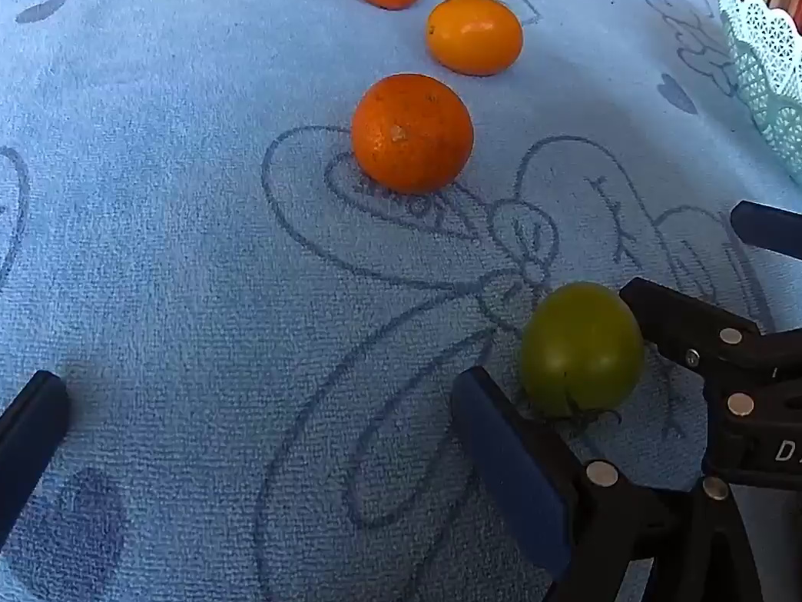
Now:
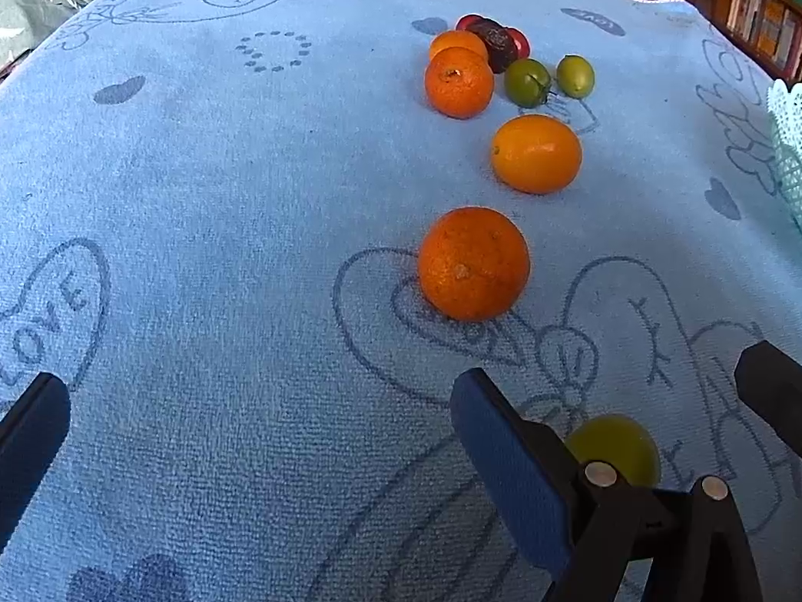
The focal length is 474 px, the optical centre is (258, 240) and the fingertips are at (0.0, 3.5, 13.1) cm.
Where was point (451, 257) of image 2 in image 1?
[386, 119]
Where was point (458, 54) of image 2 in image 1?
out of view
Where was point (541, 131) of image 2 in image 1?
[478, 10]
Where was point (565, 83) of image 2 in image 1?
out of view
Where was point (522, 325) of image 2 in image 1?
[472, 199]
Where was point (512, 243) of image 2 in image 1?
[453, 107]
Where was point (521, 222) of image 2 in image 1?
[463, 96]
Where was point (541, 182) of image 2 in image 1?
[481, 59]
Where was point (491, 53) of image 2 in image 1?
out of view
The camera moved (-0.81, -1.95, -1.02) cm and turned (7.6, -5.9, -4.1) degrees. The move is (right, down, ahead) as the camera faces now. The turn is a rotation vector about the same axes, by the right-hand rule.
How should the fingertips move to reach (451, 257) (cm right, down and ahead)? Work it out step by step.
Match in image 1: (386, 119)
Lens distortion: too large to triangulate
Estimated depth ≈ 13.9 cm
Right of the camera ≈ 6.0 cm
Down from the camera ≈ 0.5 cm
Offset = (right, down, depth) − fingertips = (6.0, 0.5, 13.9) − (0.0, 3.5, 13.1) = (6.0, -3.0, 0.8) cm
Would closing now pinch that exact spot? no
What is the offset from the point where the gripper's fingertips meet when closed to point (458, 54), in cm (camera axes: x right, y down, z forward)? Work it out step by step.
Match in image 1: out of view, so can't triangulate
Estimated depth ≈ 22.1 cm
Right of the camera ≈ 10.6 cm
Down from the camera ≈ -9.8 cm
Offset = (right, down, depth) − fingertips = (10.6, -9.8, 22.1) − (0.0, 3.5, 13.1) = (10.6, -13.3, 9.0) cm
Would closing now pinch that exact spot? no
